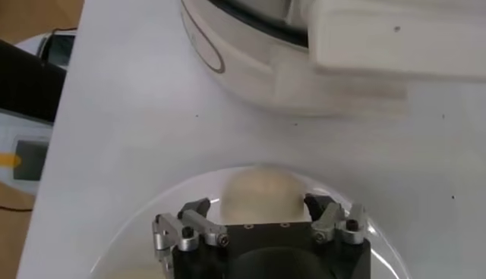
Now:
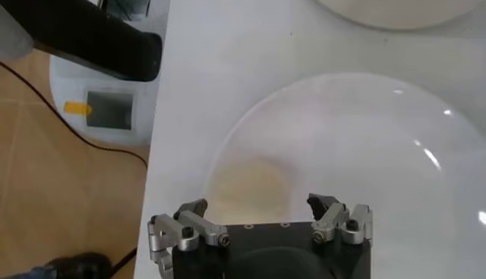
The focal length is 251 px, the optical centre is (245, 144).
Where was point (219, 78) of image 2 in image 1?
[116, 165]
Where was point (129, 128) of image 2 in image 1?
hidden
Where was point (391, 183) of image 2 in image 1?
out of view
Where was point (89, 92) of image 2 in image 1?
[20, 142]
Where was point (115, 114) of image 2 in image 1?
hidden
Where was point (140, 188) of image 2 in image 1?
hidden
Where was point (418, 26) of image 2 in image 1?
[325, 113]
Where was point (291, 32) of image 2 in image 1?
[199, 116]
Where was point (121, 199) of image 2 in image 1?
hidden
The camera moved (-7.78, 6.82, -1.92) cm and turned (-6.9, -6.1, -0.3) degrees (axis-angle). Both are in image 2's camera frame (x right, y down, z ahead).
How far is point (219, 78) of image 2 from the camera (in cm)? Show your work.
Match in image 1: (116, 165)
Lens distortion: small
Corrected for the turn = (116, 165) rotated by (6.9, 6.1, 0.3) degrees = (148, 134)
Shift in x = 148 − 219 = -71 px
Pixels from centre = 148 − 245 = -97 px
Depth = (focal length × move right − pixels from centre × move ahead) / shift = (251 × (-7.78) − (-97) × (-1.92)) / (-71) = (-1952.78 − 186.24) / (-71) = -2139.02 / (-71) = 30.1 cm
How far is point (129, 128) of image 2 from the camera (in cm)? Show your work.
Match in image 1: hidden, so can't triangulate
Depth by eye ≈ 82.3 cm
